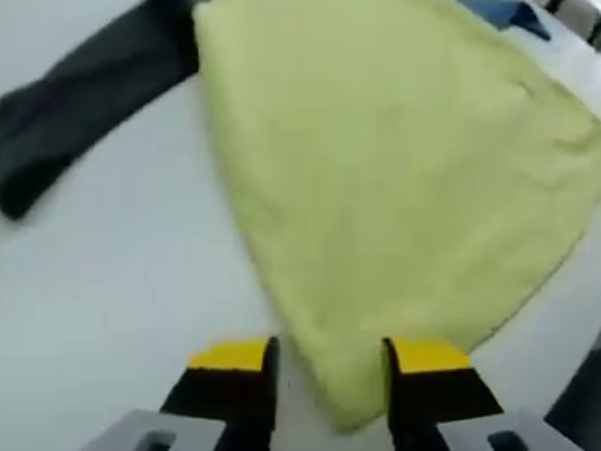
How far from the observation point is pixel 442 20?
0.969ft

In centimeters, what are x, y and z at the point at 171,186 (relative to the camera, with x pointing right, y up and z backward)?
(-6.4, 1.8, -15.9)

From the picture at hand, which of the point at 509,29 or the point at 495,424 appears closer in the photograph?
the point at 495,424

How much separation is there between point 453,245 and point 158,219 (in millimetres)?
142

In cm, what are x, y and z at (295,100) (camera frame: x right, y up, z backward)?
(-0.4, 7.5, -19.6)

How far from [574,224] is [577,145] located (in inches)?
3.98

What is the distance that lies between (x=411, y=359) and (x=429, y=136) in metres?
0.145

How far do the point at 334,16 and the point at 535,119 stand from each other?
19.8cm

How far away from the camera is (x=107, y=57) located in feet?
0.652

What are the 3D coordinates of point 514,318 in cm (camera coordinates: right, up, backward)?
(10.4, -4.9, -14.1)

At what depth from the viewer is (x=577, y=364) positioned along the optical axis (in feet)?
0.418

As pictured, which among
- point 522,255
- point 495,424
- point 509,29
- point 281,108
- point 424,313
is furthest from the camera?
point 509,29

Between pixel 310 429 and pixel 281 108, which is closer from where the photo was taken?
pixel 310 429

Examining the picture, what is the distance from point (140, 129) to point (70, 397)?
0.144 m

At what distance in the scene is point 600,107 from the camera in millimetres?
284

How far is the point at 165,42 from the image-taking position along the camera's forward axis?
0.215m

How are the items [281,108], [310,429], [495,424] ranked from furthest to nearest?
[281,108] > [310,429] > [495,424]

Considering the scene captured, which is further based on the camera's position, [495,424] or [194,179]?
[194,179]

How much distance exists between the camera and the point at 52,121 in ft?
0.535

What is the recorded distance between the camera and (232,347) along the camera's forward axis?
0.105 meters

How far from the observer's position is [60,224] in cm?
14.0

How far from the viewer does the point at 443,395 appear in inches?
3.04

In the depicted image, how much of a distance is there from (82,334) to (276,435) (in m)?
0.087
